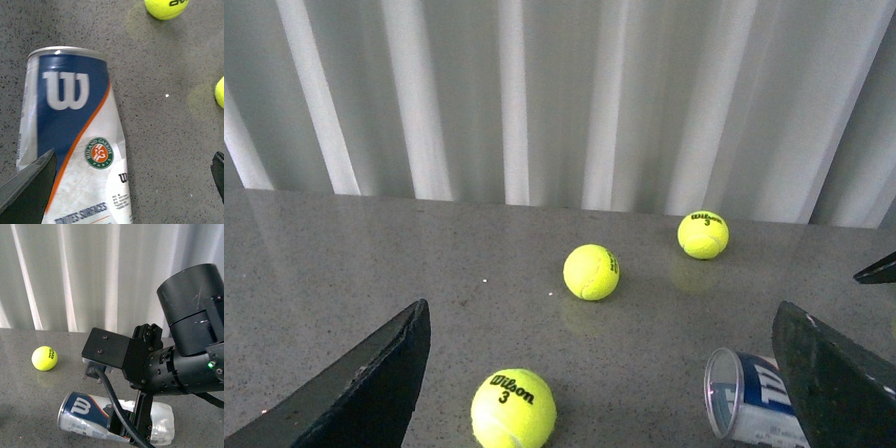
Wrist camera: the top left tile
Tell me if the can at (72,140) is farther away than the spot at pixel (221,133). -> no
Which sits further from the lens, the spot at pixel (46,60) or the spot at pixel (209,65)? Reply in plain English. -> When the spot at pixel (209,65) and the spot at pixel (46,60) are compared by camera distance, the farther is the spot at pixel (209,65).
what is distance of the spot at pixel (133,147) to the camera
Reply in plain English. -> The camera is separated from the spot at pixel (133,147) by 23.8 cm.
